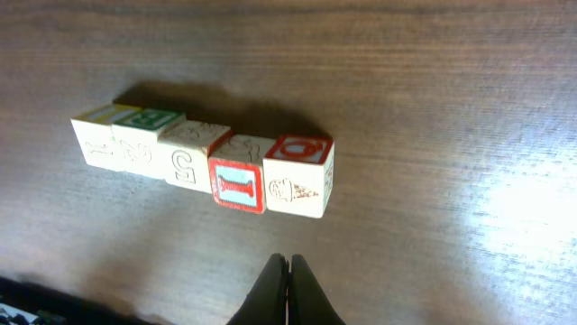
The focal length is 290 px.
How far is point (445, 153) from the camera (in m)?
0.141
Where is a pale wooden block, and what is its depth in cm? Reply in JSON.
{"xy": [91, 123], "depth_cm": 16.5}
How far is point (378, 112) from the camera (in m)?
0.142
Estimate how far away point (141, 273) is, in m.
0.287
